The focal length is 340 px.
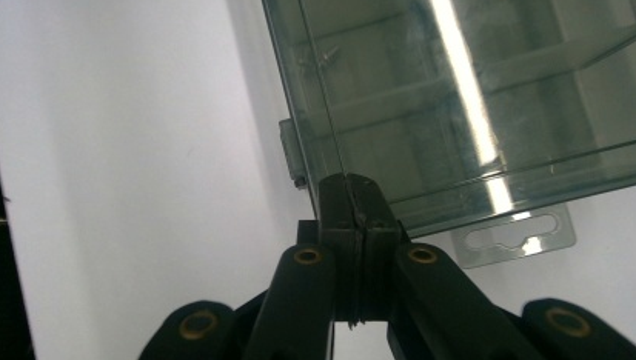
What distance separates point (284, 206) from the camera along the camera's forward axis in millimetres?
164

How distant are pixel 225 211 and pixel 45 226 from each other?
0.097 meters

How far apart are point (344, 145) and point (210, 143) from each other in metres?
0.067

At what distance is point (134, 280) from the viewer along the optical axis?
6.59 inches

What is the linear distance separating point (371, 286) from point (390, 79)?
113 millimetres

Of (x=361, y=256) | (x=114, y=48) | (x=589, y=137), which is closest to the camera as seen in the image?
(x=361, y=256)

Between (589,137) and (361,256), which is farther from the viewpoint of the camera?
(589,137)

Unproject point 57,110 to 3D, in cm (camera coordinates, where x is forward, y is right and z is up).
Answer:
(17.5, -13.7, 3.7)

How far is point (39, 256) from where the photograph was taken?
0.172 m

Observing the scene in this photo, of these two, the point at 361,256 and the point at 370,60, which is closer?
the point at 361,256

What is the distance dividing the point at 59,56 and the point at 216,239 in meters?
0.130

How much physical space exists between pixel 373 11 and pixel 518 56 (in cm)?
7.2

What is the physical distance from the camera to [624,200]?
153 mm

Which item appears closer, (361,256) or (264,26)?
(361,256)

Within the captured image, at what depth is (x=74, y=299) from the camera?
169 millimetres

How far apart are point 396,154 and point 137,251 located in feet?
0.451

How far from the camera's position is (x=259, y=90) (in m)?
0.167

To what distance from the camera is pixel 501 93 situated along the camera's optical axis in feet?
0.516

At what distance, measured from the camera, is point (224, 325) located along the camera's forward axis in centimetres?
5.5

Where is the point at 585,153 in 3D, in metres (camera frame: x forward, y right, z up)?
(0.153, 0.123, 0.012)

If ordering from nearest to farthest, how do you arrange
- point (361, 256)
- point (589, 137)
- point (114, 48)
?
point (361, 256) < point (589, 137) < point (114, 48)

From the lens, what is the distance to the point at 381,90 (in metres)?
0.161

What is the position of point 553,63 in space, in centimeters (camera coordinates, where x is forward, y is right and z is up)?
(15.6, 11.0, 5.5)
